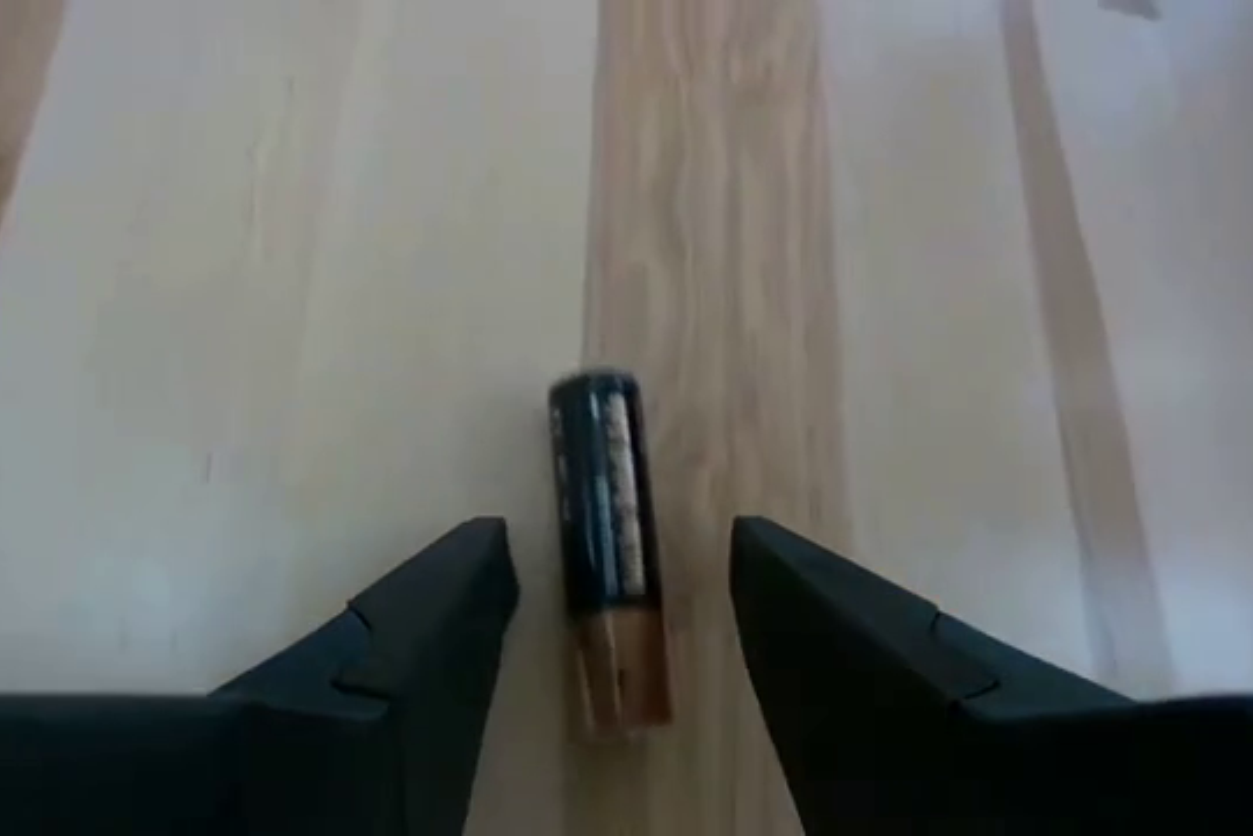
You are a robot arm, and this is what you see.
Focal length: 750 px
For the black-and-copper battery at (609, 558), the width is 1.2cm.
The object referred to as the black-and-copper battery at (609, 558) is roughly 4.7cm long.
